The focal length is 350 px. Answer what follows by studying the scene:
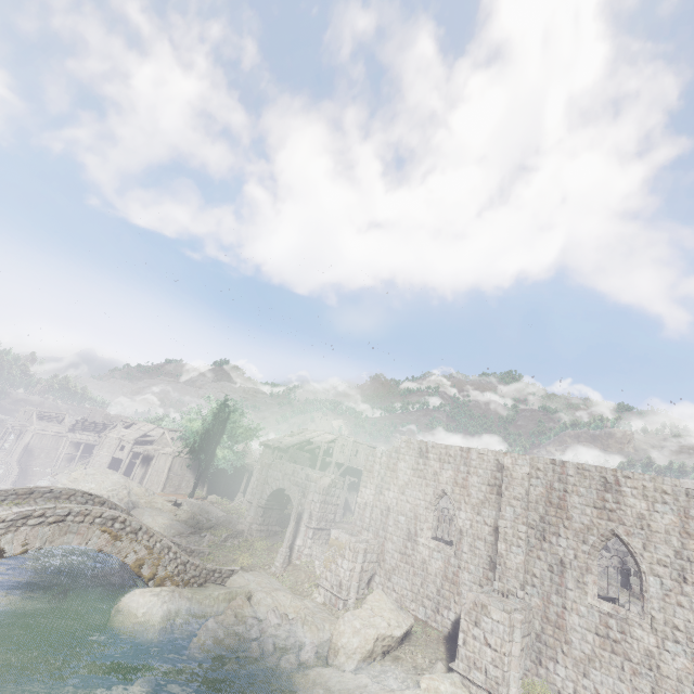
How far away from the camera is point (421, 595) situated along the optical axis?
19703 mm

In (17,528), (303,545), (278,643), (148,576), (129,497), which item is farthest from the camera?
(129,497)

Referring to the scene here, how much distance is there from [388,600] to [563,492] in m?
10.4

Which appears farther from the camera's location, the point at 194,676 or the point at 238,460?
the point at 238,460

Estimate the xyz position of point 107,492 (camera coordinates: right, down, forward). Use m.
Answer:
(-22.44, 13.69, 32.56)

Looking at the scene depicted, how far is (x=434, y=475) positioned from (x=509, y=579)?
21.1ft

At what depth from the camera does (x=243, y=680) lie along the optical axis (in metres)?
14.2

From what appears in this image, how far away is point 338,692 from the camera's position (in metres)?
13.6

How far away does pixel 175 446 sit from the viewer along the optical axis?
49375 millimetres

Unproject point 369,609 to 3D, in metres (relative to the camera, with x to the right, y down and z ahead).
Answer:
(1.08, 12.81, 16.91)

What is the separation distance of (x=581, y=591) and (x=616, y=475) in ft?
17.9

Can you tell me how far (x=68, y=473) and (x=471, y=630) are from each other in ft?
193

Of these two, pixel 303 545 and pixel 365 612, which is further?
pixel 303 545

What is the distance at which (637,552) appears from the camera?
1497 centimetres

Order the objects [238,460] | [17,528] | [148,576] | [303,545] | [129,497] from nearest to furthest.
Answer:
[17,528] → [148,576] → [303,545] → [129,497] → [238,460]

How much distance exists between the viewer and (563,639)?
1531 centimetres

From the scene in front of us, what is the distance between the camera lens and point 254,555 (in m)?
25.2

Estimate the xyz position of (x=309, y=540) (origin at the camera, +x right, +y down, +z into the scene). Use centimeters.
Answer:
(-273, 1414, 2534)

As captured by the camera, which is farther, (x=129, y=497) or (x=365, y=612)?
(x=129, y=497)

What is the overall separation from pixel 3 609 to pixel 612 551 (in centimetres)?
5131

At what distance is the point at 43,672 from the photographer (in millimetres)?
12742

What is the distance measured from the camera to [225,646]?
15977 millimetres

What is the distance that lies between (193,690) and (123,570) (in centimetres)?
985
